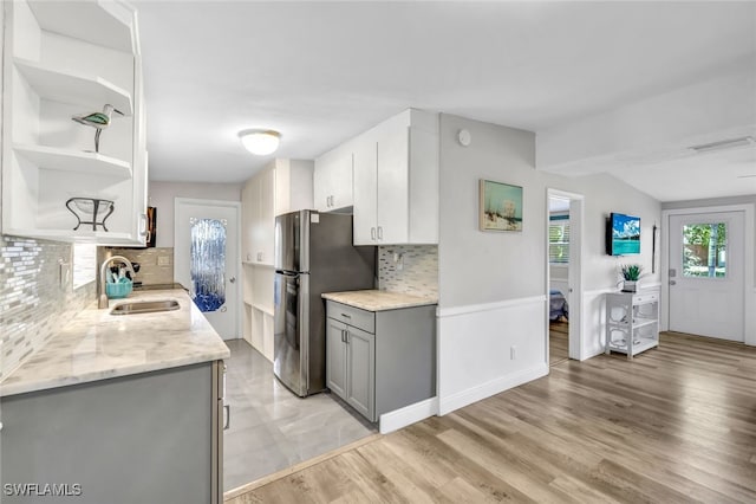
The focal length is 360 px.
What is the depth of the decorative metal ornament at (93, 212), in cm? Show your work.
Endpoints: (65, 206), (115, 206)
Actual span ~ 18.9 cm
Span in pixels = 115 - 65 = 50 px
Distance from the camera = focal length * actual span / span in pixels = 360 * 18.9 / 50 = 136.1 cm
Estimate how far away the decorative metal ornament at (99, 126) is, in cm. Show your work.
Endpoints: (71, 119), (125, 115)
Actual span ~ 18.7 cm
Span in pixels = sqrt((125 - 71)**2 + (119 - 115)**2) = 54 px
Distance from the camera = focal length * actual span / span in pixels = 360 * 18.7 / 54 = 124.7 cm
